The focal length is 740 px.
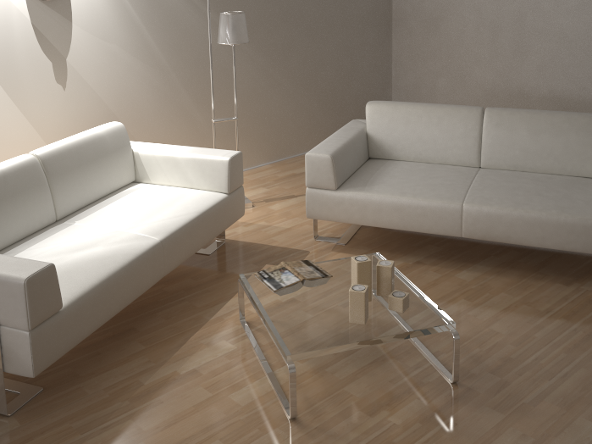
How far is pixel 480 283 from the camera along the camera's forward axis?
392 centimetres

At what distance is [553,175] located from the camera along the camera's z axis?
4.26 metres

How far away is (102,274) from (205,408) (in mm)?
701

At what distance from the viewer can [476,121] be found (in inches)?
173

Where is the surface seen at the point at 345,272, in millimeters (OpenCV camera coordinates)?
(224, 223, 3480)

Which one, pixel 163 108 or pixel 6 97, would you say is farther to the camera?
pixel 163 108

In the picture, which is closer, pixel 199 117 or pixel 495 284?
pixel 495 284

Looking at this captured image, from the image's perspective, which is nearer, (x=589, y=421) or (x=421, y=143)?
(x=589, y=421)

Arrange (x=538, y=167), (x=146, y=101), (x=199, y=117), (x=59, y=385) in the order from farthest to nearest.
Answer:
(x=199, y=117), (x=146, y=101), (x=538, y=167), (x=59, y=385)

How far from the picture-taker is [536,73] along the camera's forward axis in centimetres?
569

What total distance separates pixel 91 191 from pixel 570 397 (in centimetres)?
248

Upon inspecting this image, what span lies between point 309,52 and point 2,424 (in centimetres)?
389

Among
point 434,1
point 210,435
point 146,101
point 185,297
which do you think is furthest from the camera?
point 434,1

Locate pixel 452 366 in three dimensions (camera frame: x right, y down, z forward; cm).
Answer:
(62, 56, 307)

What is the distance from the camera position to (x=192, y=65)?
521 cm

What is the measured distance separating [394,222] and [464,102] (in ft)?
8.39

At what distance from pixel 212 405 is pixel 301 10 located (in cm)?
368

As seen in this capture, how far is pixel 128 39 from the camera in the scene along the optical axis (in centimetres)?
481

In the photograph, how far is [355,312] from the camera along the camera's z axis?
9.93ft

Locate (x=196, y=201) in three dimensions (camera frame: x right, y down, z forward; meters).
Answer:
(-0.53, -0.11, 3.99)

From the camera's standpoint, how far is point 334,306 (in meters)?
3.18

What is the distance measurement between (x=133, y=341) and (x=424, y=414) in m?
1.33

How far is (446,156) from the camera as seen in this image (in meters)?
4.48
